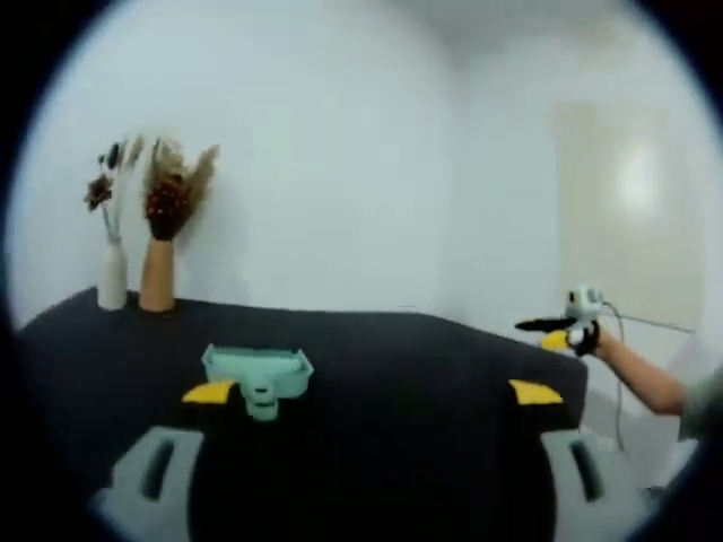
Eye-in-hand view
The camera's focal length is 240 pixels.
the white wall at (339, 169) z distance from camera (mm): 680
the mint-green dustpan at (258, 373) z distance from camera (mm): 222
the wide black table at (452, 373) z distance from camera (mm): 375
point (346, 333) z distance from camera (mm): 524
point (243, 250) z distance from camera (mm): 550
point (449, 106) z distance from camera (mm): 958
